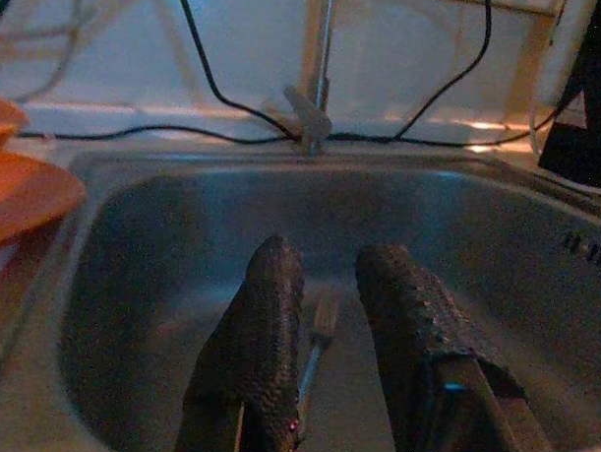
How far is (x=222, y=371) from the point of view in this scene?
61 mm

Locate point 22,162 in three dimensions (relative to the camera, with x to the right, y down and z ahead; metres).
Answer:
(-0.222, -0.050, 0.315)

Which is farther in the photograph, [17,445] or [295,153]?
[295,153]

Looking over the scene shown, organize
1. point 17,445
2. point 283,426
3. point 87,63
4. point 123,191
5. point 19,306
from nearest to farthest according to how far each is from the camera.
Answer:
point 283,426 → point 17,445 → point 19,306 → point 123,191 → point 87,63

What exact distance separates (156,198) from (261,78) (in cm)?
20.2

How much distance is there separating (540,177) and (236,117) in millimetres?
389

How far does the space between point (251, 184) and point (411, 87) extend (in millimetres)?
279

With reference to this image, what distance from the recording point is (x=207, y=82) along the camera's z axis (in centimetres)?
46.5

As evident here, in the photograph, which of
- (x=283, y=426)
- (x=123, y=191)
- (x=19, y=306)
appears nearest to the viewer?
(x=283, y=426)

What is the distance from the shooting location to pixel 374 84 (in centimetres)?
53.2

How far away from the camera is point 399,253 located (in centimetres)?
9.0

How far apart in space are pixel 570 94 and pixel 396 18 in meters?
0.236

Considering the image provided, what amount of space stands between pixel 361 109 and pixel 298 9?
6.03 inches

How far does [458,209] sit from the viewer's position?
0.492m

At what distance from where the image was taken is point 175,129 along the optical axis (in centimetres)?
46.6

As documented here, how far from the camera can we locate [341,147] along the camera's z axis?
50.8 centimetres

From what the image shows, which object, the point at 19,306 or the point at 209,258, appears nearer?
the point at 19,306

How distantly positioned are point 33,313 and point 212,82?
290 mm

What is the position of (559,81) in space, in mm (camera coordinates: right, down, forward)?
(334, -187, 512)

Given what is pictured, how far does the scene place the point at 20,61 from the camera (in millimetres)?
399

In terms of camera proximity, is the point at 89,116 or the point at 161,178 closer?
the point at 161,178

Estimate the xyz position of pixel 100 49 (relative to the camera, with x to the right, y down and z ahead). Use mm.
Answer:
(-210, -185, 416)

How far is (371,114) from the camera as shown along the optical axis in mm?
551
